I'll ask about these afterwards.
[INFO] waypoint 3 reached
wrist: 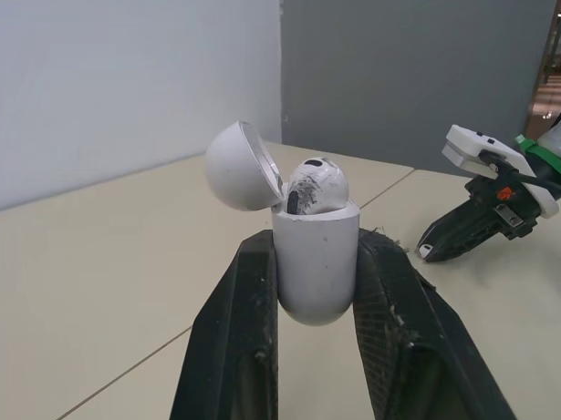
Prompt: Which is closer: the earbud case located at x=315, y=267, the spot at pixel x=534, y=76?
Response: The earbud case located at x=315, y=267 is closer to the camera.

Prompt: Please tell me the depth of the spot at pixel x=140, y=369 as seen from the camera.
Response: Approximately 235mm.

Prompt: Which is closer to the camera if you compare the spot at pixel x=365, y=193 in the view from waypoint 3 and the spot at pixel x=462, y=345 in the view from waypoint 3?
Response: I'd say the spot at pixel x=462, y=345 in the view from waypoint 3.

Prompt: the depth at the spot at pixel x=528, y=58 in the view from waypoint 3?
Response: Somewhere near 614mm.

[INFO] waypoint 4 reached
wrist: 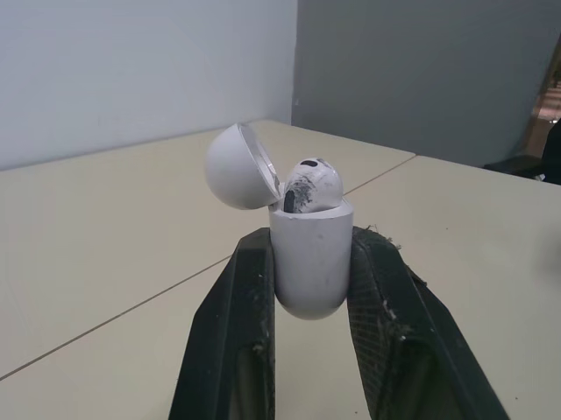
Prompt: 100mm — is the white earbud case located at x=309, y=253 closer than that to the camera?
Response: yes

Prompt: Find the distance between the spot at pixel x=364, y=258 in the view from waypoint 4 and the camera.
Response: That's 74mm.

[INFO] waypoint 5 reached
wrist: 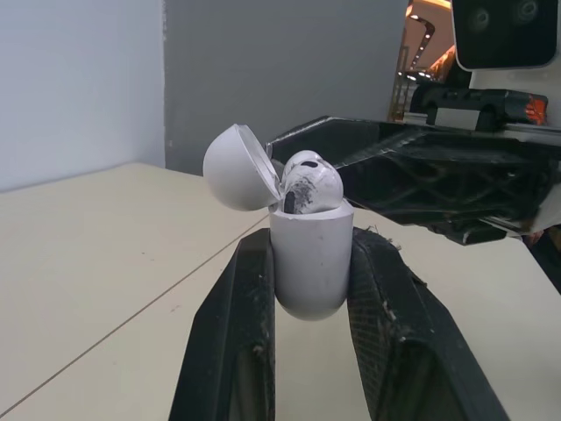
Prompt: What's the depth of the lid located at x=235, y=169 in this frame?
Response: Its depth is about 77mm.

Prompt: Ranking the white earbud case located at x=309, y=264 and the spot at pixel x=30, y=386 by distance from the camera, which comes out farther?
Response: The more distant is the spot at pixel x=30, y=386.

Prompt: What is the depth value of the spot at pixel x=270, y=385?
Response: Somewhere near 63mm.

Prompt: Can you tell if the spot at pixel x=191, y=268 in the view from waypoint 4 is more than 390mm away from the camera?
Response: no

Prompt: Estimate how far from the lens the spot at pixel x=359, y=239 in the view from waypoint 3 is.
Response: Its depth is about 82mm.

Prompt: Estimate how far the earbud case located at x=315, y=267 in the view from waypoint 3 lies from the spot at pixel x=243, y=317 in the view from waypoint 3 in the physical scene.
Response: 21mm

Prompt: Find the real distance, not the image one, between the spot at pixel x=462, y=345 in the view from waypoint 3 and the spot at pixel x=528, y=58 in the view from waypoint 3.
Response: Estimated: 742mm.

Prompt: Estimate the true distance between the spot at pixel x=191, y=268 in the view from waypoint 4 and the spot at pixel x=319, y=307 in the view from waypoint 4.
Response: Approximately 230mm.

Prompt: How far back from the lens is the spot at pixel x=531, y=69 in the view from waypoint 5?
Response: Estimated at 119mm.

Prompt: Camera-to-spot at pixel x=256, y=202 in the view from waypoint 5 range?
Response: Its depth is about 81mm.

